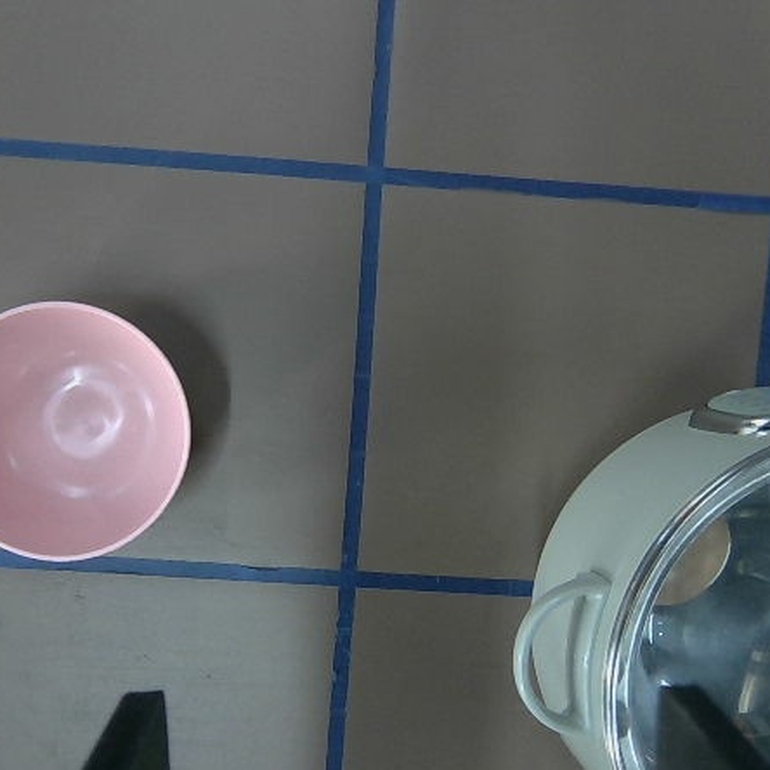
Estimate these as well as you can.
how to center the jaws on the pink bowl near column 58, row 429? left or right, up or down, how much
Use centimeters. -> Correction is 17.6 centimetres to the left and 2.0 centimetres up.
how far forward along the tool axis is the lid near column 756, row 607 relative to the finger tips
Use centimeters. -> Around 27.8 centimetres to go.
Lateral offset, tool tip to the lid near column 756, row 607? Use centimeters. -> My estimate is 21.8 centimetres to the right.
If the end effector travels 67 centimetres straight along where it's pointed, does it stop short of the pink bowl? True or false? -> False
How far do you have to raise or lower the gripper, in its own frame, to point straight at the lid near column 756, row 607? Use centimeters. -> For the arm to point straight at the lid near column 756, row 607, its up/down shift in the gripper's own frame is 7.7 centimetres down.
